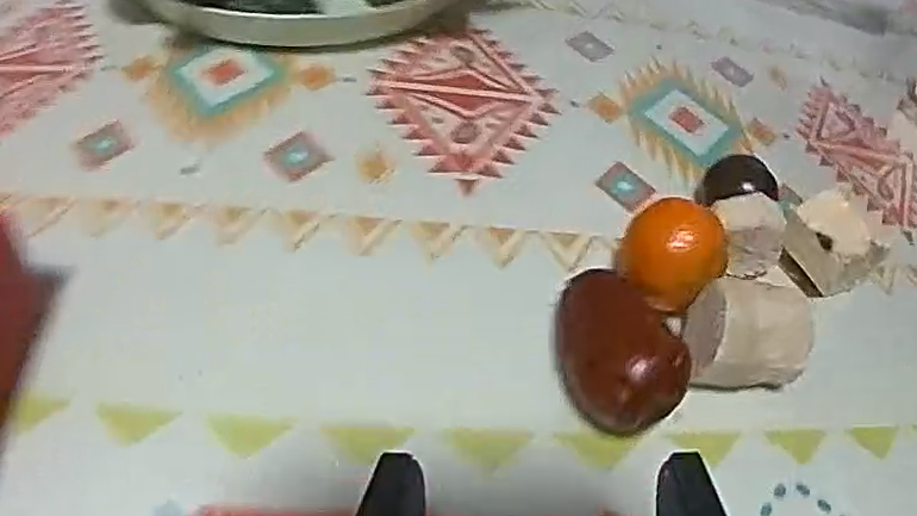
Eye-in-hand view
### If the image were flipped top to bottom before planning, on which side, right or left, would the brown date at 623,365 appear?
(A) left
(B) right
(B) right

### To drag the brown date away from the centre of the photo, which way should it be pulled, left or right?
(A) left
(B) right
(B) right

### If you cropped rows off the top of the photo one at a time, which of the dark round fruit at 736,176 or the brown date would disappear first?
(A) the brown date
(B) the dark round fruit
(B) the dark round fruit

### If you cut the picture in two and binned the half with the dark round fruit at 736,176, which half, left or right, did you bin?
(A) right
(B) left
(A) right

